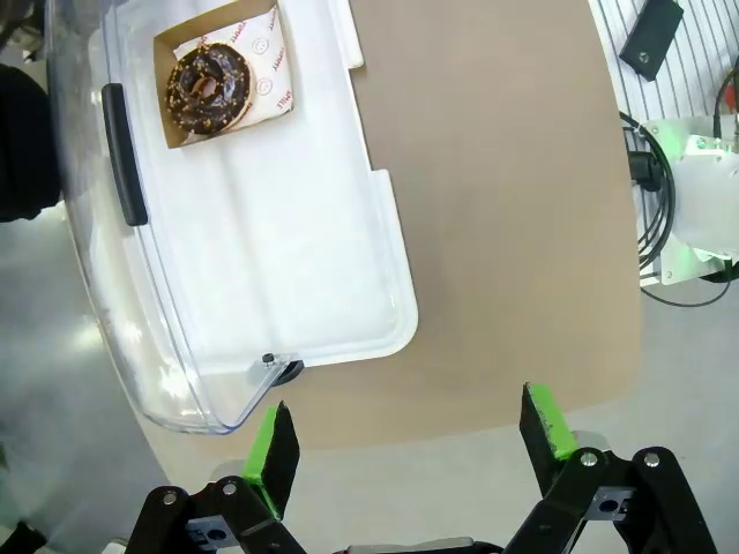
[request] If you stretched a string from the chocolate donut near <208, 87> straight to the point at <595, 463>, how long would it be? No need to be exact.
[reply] 42 centimeters
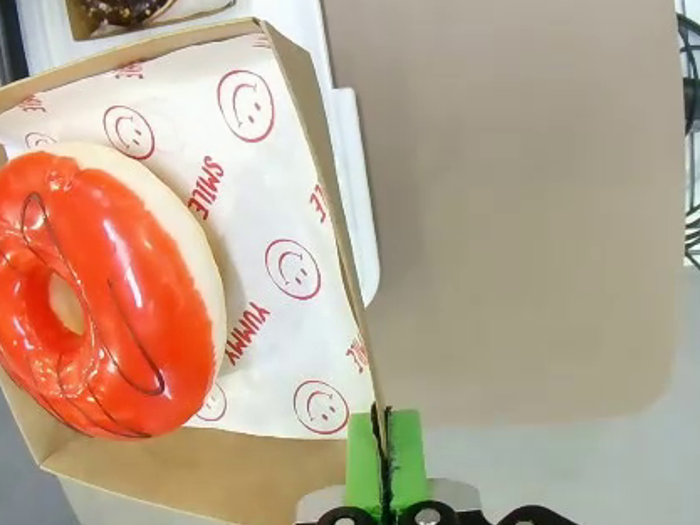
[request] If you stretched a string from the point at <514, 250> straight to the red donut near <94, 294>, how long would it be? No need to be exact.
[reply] 38 centimeters
